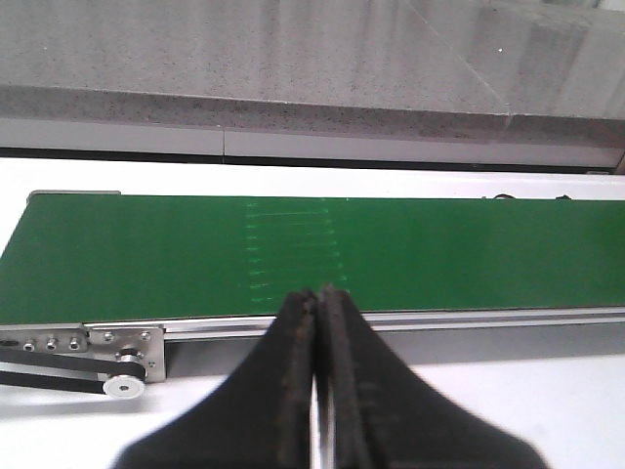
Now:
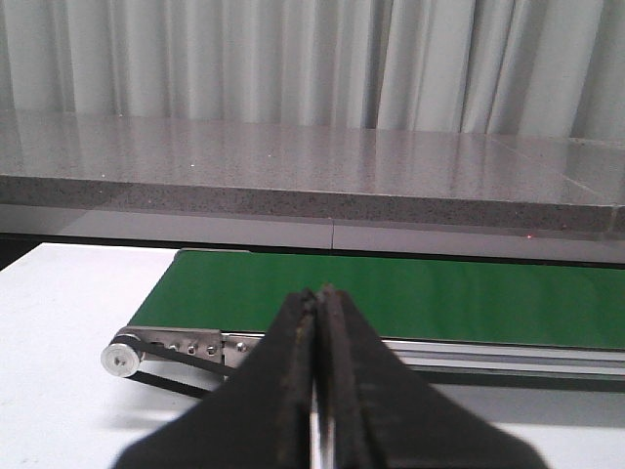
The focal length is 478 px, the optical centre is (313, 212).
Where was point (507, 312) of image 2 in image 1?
[389, 267]
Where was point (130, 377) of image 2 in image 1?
out of view
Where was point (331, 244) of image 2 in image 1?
[223, 151]
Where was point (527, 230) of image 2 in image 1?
[424, 137]
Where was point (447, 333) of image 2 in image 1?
hidden
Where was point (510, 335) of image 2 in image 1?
[388, 299]
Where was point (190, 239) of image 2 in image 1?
[55, 147]
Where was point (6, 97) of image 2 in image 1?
out of view
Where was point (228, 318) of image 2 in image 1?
[92, 300]
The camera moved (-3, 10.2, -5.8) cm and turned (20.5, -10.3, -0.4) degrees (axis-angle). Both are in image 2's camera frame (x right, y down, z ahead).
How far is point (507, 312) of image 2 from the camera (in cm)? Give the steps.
Match in image 1: (389, 267)
Lens distortion: small
With the camera's turn undone = (389, 267) rotated by (-20.5, 10.3, 0.4) degrees = (496, 466)
Shift in y = 466 - 312 = 154 px
Pixels from centre = 466 - 212 = 254 px
Depth = (focal length × move down - pixels from centre × move ahead) / shift = (478 × 10.2 - 254 × (-5.8)) / 154 = (4875.6 - (-1473.2)) / 154 = 6348.8 / 154 = 41.2 cm
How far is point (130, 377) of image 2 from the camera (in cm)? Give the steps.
Match in image 1: out of view, so can't triangulate
Estimated depth ≈ 35.3 cm
